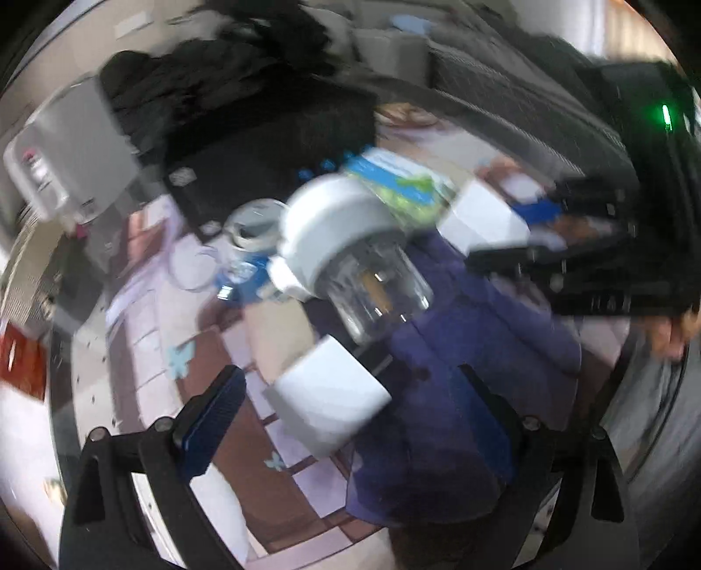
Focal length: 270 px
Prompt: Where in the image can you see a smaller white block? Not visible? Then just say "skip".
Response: <329, 406>

